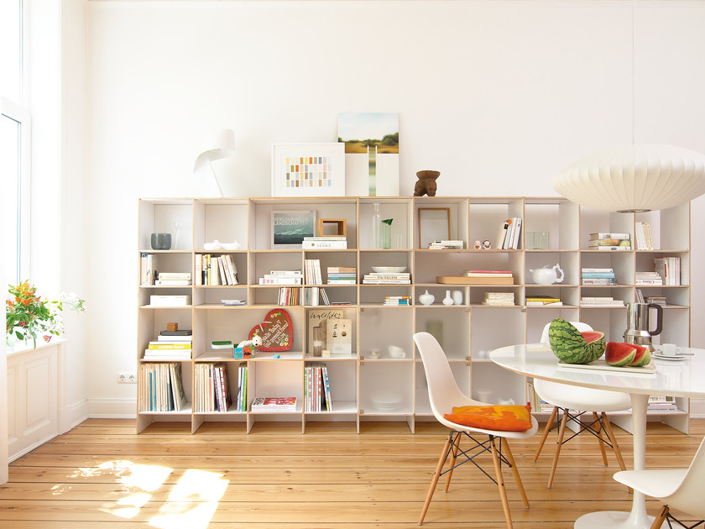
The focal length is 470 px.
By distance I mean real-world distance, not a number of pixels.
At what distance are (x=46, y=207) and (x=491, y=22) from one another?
12.9 feet

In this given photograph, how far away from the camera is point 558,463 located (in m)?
3.13

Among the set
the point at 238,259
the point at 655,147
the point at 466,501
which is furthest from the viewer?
the point at 238,259

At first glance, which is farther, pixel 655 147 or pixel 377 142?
pixel 377 142

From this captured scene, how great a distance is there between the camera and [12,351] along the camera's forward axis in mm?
3064

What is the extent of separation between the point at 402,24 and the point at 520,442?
3.47 meters

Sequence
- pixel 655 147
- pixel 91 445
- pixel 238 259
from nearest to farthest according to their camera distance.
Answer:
pixel 655 147 < pixel 91 445 < pixel 238 259

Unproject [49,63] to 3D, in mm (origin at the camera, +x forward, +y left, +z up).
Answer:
(3584, 2346, 1559)

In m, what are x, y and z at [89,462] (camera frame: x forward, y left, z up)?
(3.07, 1.72, -1.29)

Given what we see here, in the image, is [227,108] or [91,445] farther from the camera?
[227,108]

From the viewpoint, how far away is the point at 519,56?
4028 mm

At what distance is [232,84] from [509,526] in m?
3.70

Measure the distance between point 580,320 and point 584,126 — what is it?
1640 mm

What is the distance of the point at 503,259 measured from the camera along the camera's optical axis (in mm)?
4033

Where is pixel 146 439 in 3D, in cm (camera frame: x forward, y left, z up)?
(351, 153, -130)

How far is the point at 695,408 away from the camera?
160 inches

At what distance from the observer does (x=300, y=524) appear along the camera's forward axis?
235 cm

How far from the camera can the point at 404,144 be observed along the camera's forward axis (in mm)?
3997

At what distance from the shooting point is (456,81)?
13.2 ft

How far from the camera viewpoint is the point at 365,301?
3955 mm

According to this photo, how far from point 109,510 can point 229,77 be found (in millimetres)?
3266

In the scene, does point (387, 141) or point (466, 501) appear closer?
point (466, 501)

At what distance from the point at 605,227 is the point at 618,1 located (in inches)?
76.0
